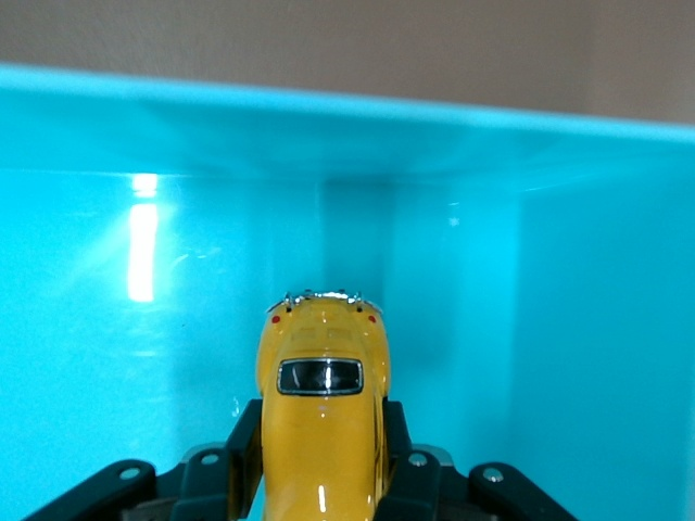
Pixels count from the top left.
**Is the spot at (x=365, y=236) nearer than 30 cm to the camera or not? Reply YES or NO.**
YES

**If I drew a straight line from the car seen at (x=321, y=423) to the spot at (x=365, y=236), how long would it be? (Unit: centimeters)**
Around 9.8 cm, point to point.

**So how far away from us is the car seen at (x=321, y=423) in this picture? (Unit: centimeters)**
The camera is 12.0 cm from the car seen at (x=321, y=423).

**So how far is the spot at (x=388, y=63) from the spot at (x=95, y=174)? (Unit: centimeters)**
Roughly 13.8 cm in a straight line.

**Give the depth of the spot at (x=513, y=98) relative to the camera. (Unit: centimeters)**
Depth: 21.8 cm.

